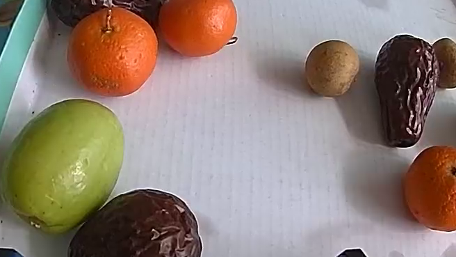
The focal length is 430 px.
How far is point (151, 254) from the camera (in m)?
0.128
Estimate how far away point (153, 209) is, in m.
0.135
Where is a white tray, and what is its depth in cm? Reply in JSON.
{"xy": [288, 177], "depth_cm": 17.3}
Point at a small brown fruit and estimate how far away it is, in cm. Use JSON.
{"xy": [331, 64], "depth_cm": 18.0}
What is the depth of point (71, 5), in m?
0.189
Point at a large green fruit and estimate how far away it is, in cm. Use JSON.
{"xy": [64, 161], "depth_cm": 13.5}
